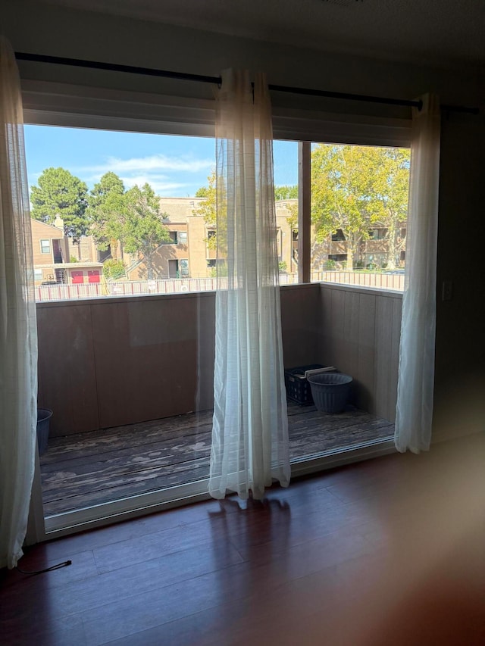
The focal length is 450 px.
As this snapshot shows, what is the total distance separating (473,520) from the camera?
240cm

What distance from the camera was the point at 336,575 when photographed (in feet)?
6.57

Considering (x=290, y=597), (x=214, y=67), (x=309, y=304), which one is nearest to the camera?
(x=290, y=597)

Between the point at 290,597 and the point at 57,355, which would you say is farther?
the point at 57,355

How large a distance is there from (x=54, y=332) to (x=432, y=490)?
2.36m

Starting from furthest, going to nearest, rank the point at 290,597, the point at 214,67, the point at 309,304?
the point at 309,304
the point at 214,67
the point at 290,597

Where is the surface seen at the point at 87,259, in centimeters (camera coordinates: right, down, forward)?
(-80, -33, 231)

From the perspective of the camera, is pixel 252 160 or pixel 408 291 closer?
pixel 252 160

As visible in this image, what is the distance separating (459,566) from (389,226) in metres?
2.05

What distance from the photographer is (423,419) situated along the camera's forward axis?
122 inches

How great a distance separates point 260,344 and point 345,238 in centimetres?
102

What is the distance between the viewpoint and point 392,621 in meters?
1.76

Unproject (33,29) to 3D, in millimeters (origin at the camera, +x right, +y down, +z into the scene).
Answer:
(-928, -1303, 1979)

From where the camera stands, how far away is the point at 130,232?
238 centimetres

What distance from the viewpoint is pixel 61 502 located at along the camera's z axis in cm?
244

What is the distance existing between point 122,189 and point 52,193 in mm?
340

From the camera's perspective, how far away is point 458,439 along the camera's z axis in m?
3.38

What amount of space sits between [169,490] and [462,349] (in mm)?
2322

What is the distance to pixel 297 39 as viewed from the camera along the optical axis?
96.3 inches

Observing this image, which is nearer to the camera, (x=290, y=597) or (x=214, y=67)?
(x=290, y=597)

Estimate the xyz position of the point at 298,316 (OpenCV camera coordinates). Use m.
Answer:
(0.37, -0.04, 2.88)

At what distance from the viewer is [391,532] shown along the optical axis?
2297 millimetres

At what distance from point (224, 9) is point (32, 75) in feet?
3.09
